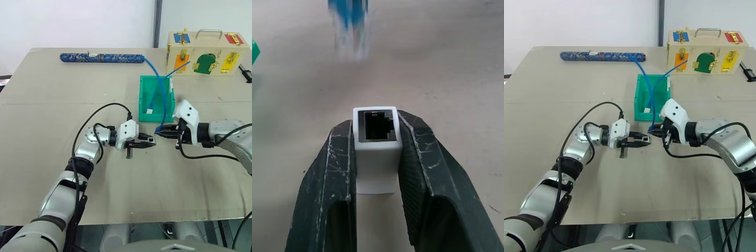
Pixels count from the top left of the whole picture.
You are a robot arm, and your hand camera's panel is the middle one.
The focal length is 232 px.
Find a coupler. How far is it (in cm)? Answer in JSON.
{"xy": [376, 147], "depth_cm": 8.0}
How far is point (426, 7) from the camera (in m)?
0.20
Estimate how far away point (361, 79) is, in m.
0.14
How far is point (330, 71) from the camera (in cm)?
15.3
